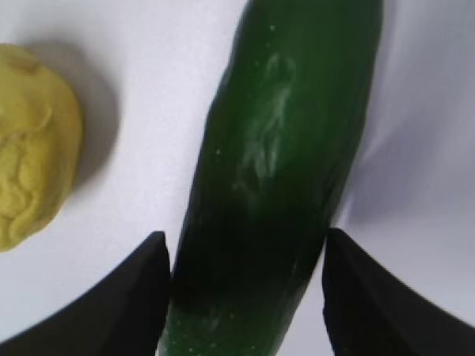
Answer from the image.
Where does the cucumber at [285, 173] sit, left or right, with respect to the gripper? right
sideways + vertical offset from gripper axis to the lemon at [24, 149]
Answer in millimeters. left by 62 mm / up by 34 mm
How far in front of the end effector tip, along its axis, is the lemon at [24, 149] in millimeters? 6 mm
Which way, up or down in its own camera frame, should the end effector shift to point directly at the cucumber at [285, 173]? up
